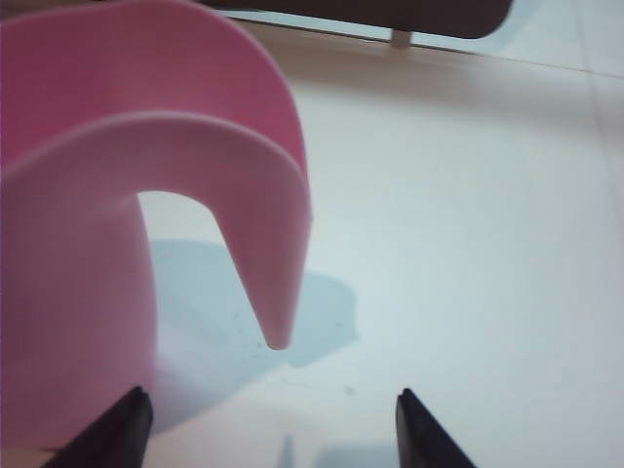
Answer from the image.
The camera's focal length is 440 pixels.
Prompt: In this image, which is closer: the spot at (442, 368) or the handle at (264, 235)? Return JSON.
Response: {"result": "handle at (264, 235)"}

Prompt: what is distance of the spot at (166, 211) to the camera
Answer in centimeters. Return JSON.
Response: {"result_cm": 35.0}

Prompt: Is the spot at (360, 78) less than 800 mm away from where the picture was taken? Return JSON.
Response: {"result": true}

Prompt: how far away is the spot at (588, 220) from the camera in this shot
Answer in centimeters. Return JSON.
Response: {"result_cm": 34.7}

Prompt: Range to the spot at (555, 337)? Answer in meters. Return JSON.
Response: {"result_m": 0.286}

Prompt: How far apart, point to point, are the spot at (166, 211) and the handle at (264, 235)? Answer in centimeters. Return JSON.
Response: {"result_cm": 22.4}

